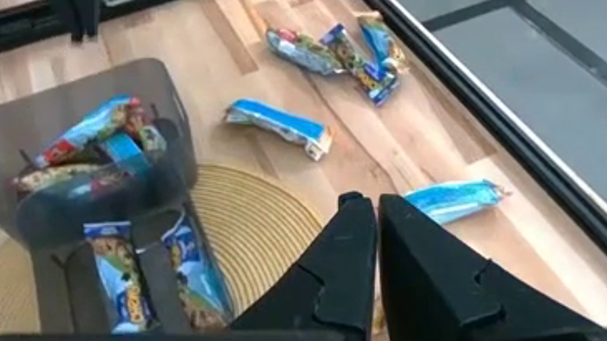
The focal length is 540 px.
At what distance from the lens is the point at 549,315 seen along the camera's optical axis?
0.062 meters

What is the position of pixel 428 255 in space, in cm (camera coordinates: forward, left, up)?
(7.8, -1.8, -1.2)

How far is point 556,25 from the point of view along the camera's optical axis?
78.28 inches

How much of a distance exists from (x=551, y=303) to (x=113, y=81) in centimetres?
57.4

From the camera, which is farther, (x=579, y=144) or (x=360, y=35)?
(x=579, y=144)

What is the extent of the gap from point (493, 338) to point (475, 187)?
18.55 inches

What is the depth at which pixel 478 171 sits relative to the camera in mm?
551

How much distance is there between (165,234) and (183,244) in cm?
4.5

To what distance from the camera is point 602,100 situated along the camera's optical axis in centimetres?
173.2

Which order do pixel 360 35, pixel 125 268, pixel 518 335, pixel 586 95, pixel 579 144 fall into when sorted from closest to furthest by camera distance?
pixel 518 335, pixel 125 268, pixel 360 35, pixel 579 144, pixel 586 95

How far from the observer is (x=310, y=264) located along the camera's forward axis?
2.97 inches

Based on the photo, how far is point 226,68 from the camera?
0.679 metres

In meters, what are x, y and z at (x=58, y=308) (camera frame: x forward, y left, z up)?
(0.486, 0.210, -0.118)

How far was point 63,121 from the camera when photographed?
0.580 metres

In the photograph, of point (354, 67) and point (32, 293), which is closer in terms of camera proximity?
point (32, 293)

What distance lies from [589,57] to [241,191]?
1758 mm

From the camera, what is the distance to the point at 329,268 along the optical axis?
74 millimetres

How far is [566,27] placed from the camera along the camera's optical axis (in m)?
1.977

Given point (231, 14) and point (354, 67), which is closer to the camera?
point (354, 67)

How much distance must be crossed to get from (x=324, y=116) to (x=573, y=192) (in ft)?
0.893

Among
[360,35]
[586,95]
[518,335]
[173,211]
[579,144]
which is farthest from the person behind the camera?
[586,95]

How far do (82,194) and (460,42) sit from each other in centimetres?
173.6

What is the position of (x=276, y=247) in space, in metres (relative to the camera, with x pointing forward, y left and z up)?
(0.515, 0.025, -0.071)
